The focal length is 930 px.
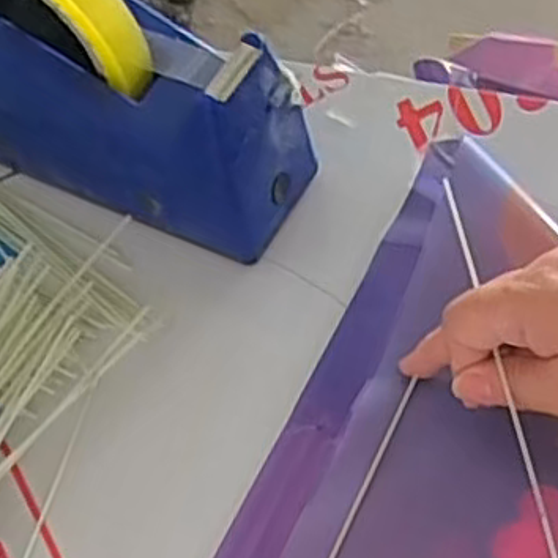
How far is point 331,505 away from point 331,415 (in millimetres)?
44

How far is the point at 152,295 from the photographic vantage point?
1.543ft

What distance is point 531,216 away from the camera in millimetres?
448

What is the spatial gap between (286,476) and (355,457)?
0.106ft

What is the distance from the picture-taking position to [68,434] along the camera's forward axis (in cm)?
43.9

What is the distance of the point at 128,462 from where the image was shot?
428 millimetres

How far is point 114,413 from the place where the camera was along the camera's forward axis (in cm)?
44.1

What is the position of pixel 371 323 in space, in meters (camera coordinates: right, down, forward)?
(0.045, 0.023, 0.451)

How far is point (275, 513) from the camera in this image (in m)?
0.400

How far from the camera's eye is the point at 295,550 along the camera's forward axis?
389 millimetres

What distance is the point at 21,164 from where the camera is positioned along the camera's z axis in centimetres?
51.9

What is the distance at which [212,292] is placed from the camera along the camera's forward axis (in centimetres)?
46.7

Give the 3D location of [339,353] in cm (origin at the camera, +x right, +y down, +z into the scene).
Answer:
(2.9, 3.6, 44.0)

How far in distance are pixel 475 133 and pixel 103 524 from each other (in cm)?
27.7

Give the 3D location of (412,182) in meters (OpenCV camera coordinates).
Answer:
(0.071, -0.050, 0.495)
